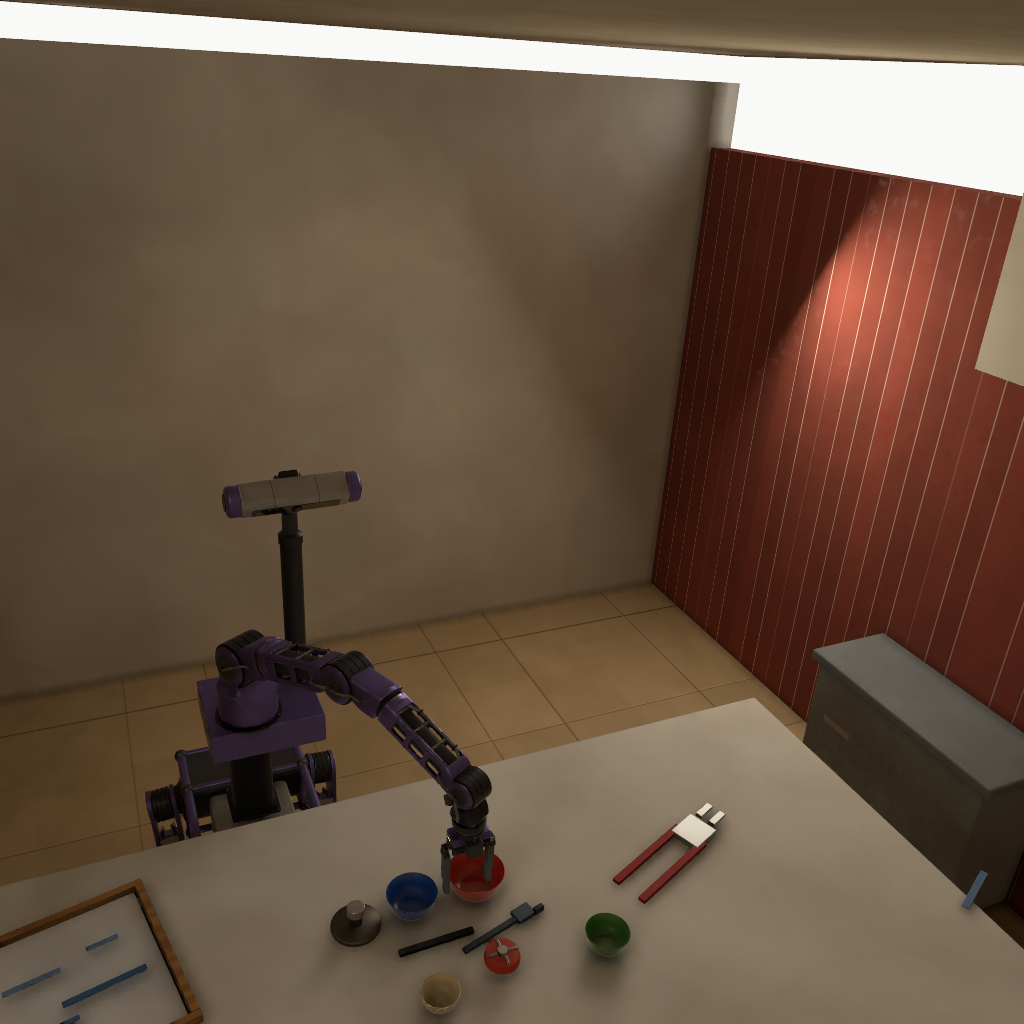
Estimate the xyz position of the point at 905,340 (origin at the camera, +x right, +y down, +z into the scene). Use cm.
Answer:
(131.3, -57.2, 314.0)

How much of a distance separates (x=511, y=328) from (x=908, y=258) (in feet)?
5.083

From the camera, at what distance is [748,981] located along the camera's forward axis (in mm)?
1870

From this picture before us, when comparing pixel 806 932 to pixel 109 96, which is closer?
pixel 806 932

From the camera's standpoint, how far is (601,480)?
4446 millimetres

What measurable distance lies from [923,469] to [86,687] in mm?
3273

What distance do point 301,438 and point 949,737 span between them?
2.541 metres

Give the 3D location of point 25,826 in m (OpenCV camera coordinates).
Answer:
(-1.610, 1.041, 3.114)

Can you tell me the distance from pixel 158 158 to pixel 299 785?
2.088 m

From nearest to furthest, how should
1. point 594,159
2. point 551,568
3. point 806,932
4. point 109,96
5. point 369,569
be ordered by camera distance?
point 806,932
point 109,96
point 594,159
point 369,569
point 551,568

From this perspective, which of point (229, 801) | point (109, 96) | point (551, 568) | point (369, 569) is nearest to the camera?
point (229, 801)

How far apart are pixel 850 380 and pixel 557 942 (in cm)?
229.2

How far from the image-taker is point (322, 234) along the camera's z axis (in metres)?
3.451

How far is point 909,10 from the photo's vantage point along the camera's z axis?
3.628 feet

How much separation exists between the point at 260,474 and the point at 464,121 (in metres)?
1.559

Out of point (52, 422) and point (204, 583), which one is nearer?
point (52, 422)

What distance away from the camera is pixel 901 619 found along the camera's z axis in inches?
130.45

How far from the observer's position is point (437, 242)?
3640 mm

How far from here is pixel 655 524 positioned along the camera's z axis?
469.9 cm

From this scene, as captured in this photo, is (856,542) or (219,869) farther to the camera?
(856,542)

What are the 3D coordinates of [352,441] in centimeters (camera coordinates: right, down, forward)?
(-65.1, -28.8, 384.2)

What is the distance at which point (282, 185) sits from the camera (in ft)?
10.906

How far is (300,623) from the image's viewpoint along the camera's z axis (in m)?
2.323
